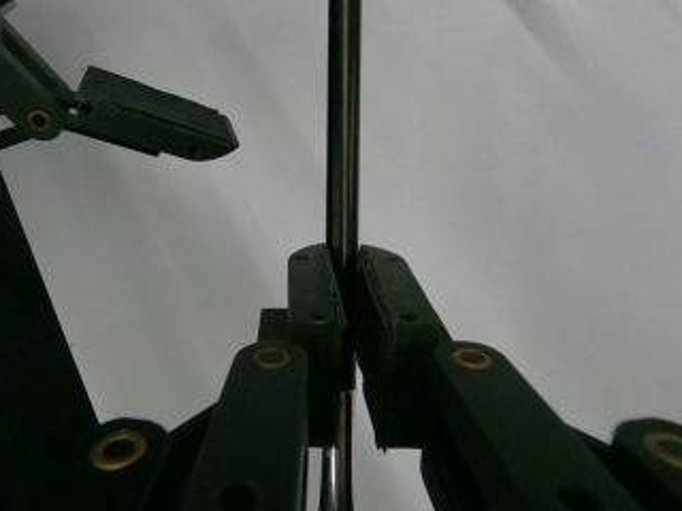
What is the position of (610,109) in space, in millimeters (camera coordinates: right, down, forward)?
(129, -71, 234)

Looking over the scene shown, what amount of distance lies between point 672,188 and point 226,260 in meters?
0.211

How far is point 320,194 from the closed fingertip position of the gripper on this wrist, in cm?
12.5

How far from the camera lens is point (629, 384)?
210 mm

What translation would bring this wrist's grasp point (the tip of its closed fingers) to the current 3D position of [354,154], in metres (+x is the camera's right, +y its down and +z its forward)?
(0.003, -0.025, -0.025)

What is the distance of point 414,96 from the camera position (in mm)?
239

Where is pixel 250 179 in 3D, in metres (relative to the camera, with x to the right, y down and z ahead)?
(-0.047, -0.039, 0.234)

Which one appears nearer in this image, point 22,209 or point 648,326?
point 648,326

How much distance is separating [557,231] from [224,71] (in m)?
0.187

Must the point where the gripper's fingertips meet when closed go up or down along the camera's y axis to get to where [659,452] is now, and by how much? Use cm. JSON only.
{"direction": "down", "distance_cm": 1.7}

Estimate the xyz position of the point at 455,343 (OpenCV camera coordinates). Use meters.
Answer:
(0.018, 0.014, 0.076)

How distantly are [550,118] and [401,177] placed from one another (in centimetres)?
7.8

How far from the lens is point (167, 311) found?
223mm

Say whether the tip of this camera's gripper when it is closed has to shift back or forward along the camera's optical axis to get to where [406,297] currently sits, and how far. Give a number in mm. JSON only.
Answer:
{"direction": "back", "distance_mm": 30}

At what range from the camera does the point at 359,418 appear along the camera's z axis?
0.210m

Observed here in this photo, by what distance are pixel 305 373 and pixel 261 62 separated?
0.722 ft

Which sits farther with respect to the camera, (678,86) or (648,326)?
(678,86)

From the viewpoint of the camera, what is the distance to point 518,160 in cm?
23.1

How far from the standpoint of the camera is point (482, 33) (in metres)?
0.244

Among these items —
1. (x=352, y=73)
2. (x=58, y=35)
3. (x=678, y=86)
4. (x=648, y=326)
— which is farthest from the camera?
(x=58, y=35)

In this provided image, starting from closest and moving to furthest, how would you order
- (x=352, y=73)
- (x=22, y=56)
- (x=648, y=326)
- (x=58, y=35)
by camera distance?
(x=352, y=73) < (x=22, y=56) < (x=648, y=326) < (x=58, y=35)

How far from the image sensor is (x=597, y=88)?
236 millimetres

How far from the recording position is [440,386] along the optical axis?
0.069m

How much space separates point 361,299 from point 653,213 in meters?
0.193

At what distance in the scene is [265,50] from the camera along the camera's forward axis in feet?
0.813
